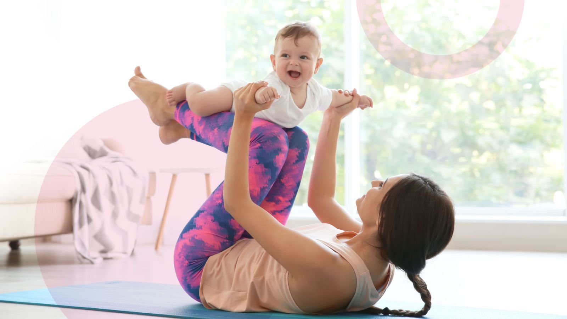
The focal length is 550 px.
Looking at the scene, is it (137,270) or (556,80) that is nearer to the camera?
(137,270)

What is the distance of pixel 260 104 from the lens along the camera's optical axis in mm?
1210

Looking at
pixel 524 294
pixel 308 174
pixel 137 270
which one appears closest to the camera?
pixel 524 294

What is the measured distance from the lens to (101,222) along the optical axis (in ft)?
9.59

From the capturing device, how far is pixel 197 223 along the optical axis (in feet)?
4.69

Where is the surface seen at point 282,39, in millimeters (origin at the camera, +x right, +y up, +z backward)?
(-4, 357, -1623)

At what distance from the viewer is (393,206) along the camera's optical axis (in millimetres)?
1225

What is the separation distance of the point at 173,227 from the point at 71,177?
0.62 meters

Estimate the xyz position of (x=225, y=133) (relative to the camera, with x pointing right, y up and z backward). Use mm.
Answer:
(-163, 73, -1532)

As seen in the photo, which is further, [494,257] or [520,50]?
[520,50]

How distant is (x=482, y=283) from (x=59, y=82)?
2.93m

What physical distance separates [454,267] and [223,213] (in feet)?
5.28

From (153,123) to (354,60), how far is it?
240cm

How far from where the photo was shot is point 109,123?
2354 mm

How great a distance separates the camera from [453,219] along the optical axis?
1243mm

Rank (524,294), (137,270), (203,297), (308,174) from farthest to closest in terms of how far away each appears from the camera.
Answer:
1. (308,174)
2. (137,270)
3. (524,294)
4. (203,297)

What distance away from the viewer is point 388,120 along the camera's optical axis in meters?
4.08

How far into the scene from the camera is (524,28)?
12.2 ft

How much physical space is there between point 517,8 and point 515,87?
0.64 m

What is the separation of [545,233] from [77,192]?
278cm

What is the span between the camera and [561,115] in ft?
12.0

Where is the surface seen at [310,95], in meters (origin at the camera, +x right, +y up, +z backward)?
(0.08, 0.19, -1.67)

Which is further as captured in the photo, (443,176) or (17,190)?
(443,176)
